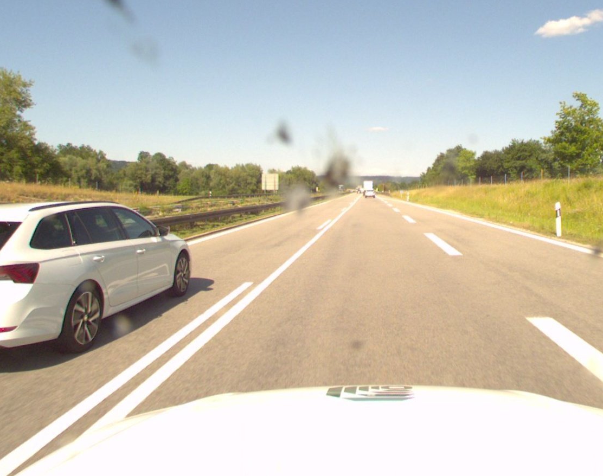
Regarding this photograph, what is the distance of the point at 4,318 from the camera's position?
14.3ft

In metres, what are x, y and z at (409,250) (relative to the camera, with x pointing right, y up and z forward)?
(2.74, -0.29, 12.87)

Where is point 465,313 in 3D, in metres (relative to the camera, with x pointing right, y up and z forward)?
(2.02, -0.90, 6.30)

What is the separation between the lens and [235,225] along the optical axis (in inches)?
914

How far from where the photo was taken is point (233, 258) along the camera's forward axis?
12.5 m

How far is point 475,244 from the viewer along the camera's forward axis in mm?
13828

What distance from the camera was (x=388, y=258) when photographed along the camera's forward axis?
11.4 meters

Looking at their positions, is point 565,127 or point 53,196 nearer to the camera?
point 565,127

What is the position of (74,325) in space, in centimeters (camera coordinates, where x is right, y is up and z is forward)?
(-207, -78, 531)

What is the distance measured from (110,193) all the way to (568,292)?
5725 centimetres

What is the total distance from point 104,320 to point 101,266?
1.83 feet

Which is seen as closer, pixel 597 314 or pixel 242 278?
pixel 597 314

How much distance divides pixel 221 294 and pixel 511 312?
413 cm

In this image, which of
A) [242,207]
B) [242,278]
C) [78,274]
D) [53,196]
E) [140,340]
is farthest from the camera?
[53,196]

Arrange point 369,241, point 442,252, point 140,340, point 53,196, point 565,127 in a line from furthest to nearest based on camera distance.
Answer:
point 53,196, point 565,127, point 369,241, point 442,252, point 140,340

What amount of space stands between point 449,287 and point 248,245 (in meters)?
8.39

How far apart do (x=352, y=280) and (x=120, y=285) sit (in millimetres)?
3989

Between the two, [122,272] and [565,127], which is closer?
[122,272]

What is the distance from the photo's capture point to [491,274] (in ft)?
29.4

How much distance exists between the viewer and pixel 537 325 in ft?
18.5

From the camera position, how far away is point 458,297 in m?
7.25

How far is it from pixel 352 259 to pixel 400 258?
1.05 m

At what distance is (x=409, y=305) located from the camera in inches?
274
